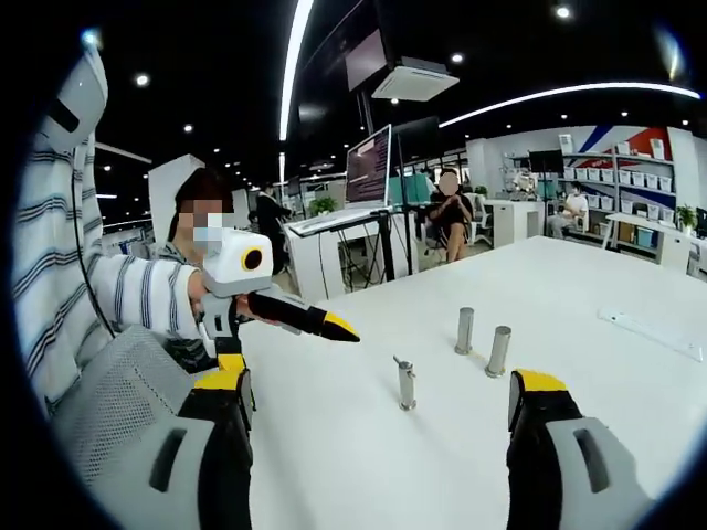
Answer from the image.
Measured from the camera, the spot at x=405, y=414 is 21.1 centimetres away.
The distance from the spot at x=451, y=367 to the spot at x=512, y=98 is 445.3 centimetres.
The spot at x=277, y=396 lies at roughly 25.0 centimetres from the camera.
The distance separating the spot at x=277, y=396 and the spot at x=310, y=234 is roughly 38.7 centimetres.
